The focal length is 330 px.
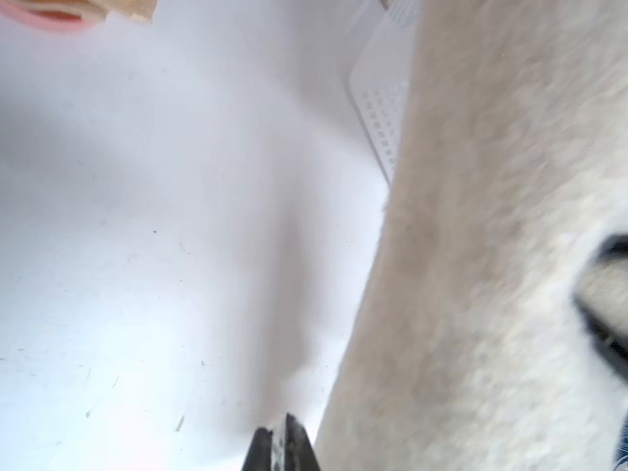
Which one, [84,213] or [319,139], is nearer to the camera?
[84,213]

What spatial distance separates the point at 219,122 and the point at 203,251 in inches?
3.10

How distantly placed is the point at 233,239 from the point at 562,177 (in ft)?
0.544

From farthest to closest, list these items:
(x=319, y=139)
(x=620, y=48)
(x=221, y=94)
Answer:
(x=319, y=139), (x=221, y=94), (x=620, y=48)

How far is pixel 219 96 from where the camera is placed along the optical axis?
211mm

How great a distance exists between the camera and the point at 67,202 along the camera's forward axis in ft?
0.450

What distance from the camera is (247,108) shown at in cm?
23.1

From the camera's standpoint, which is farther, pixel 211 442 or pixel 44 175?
pixel 211 442

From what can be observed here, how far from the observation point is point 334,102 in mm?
323

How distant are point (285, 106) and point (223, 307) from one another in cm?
15.4

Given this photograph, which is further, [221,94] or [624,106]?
[221,94]

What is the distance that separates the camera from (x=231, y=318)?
0.679 feet

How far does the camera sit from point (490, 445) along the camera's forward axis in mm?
117

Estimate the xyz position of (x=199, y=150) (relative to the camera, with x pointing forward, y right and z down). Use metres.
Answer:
(0.197, -0.070, -0.048)

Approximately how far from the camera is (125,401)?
15.1 centimetres

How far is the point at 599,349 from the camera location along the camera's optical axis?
0.115 meters

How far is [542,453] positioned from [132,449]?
0.176m

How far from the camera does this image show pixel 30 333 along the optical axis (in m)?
0.123

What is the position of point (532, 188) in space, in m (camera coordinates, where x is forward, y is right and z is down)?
(0.107, 0.064, -0.013)

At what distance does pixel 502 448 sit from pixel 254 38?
0.855 ft

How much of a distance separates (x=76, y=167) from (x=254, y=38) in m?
0.157

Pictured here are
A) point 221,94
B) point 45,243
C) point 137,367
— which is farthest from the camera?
point 221,94

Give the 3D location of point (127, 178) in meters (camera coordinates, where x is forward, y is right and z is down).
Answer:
(0.160, -0.095, -0.027)
